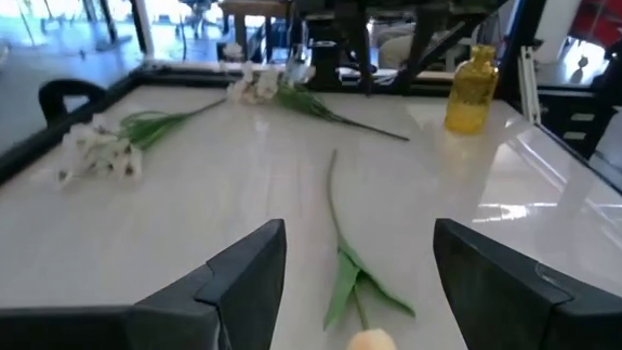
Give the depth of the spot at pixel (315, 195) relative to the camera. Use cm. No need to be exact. 41 cm, roughly.
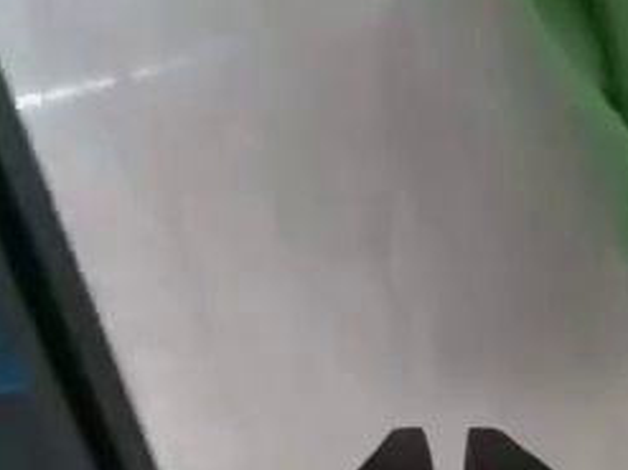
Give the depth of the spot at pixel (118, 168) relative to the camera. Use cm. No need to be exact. 12 cm, roughly.
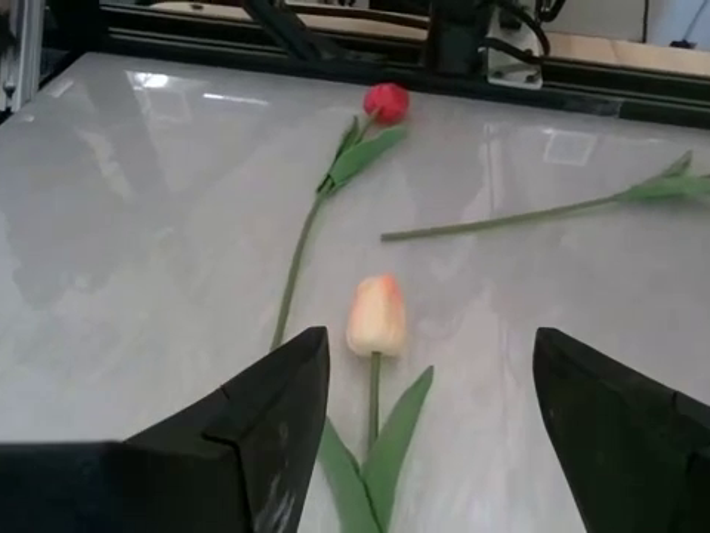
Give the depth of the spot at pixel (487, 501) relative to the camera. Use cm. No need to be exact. 22 cm, roughly.
